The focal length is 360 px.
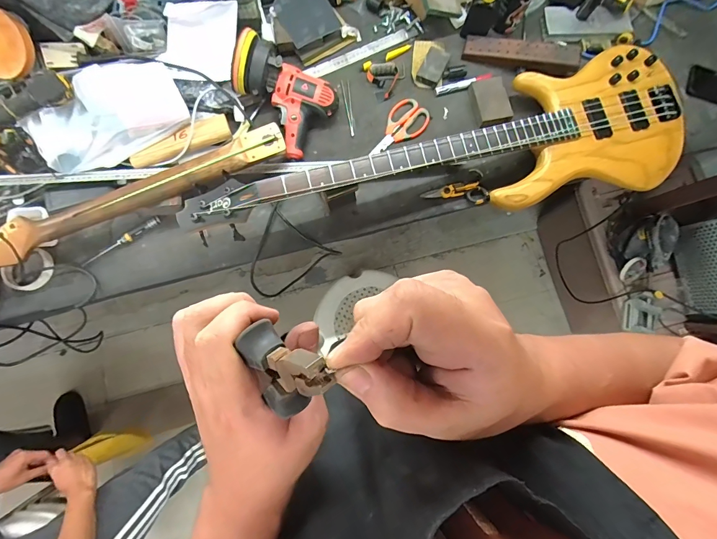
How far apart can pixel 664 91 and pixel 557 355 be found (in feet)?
2.90

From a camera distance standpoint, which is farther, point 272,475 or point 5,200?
point 5,200

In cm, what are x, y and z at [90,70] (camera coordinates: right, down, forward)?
(-50.1, -37.2, 68.1)

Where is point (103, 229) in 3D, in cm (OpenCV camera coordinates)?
(-52.3, -8.2, 74.7)

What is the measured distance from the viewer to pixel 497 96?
80.6cm

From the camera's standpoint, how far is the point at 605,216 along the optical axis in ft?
3.93

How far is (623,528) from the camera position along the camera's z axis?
176 millimetres

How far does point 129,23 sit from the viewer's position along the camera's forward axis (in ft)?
2.49

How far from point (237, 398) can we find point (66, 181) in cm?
73.1

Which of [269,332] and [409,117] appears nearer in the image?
[269,332]

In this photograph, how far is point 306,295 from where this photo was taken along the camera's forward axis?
1.51m

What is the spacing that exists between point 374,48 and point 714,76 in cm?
86.3

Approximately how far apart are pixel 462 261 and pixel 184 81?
1160 mm

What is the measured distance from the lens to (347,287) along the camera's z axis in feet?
3.48

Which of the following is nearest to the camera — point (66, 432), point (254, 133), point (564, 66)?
point (254, 133)

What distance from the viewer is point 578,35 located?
868 mm

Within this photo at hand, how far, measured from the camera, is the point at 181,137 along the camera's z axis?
29.26 inches

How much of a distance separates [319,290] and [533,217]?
94.4 centimetres

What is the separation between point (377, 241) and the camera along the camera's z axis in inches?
60.87

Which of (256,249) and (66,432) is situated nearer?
(256,249)

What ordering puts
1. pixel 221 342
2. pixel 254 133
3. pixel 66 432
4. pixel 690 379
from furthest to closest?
pixel 66 432 > pixel 254 133 > pixel 690 379 > pixel 221 342

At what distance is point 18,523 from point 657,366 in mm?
1311

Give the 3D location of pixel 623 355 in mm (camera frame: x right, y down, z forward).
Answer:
(207, 67, 284)
